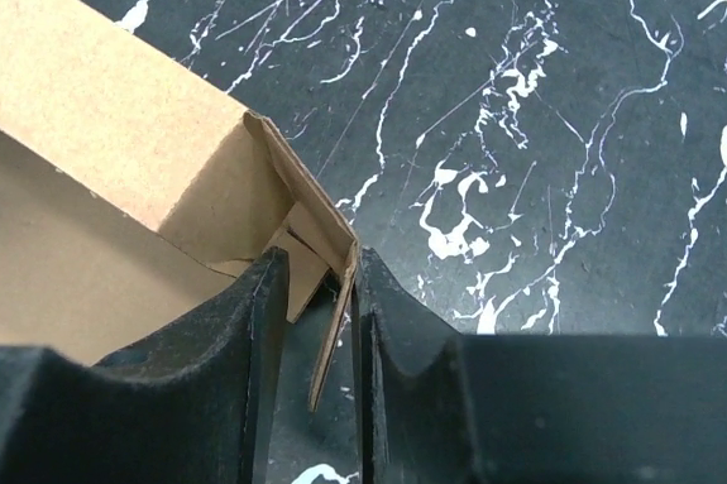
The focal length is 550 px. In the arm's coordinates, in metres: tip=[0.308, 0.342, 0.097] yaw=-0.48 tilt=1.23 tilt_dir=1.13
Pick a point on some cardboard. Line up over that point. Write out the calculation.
Cardboard: pixel (191, 163)
Where the gripper would land: (340, 302)
Gap right in the picture ≈ -0.016 m
Gap up in the picture ≈ 0.007 m
Picture right, in the arm's axes = (cos(yaw), sin(yaw)) = (cos(-0.48), sin(-0.48)) = (0.887, -0.462)
Picture up, in the arm's axes = (-sin(yaw), cos(yaw)) = (0.462, 0.887)
Move = gap right × picture right + gap up × picture up = -0.016 × (0.887, -0.462) + 0.007 × (0.462, 0.887) = (-0.011, 0.014) m
Goal = tip + move = (0.308, 0.342) + (-0.011, 0.014) = (0.297, 0.356) m
Length of the move = √((-0.011)² + 0.014²) = 0.018 m
Already lined up (within 0.02 m)? 0.018 < 0.02, so yes
